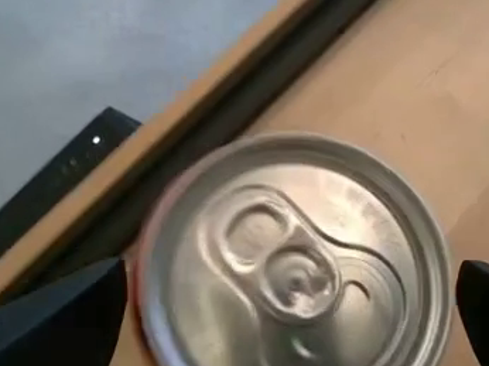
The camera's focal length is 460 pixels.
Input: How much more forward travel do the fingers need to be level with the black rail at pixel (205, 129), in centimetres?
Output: 11.0 cm
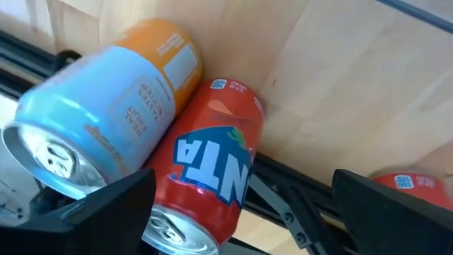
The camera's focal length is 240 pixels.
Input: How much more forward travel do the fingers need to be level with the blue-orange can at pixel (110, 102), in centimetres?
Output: 1.9 cm
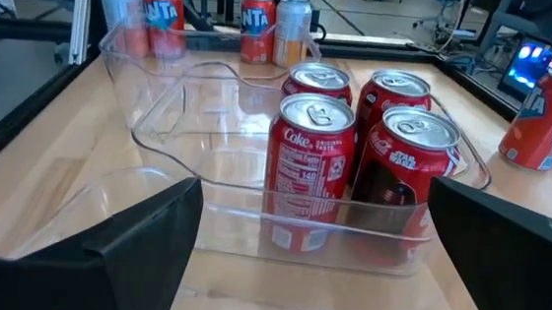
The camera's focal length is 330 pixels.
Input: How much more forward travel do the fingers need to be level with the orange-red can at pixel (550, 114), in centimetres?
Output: 28.2 cm
